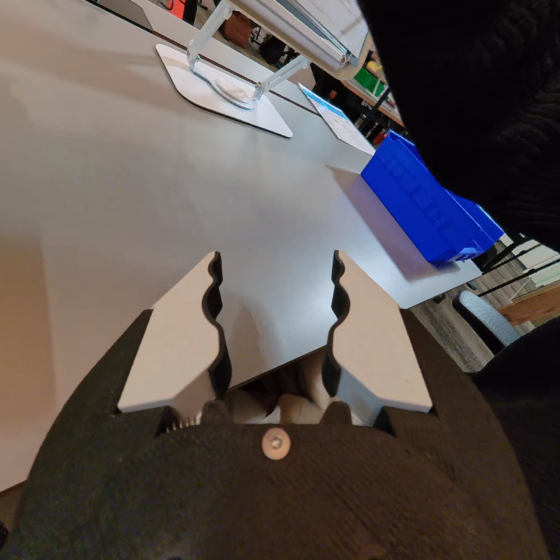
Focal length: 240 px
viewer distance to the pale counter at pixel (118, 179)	208 millimeters
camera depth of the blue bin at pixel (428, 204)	470 millimeters
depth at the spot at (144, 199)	211 millimeters
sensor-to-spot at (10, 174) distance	163 millimeters
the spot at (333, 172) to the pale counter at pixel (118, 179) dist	407 millimeters
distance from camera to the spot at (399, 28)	107 millimeters
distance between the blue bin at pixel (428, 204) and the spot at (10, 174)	569 millimeters
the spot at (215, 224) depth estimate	238 millimeters
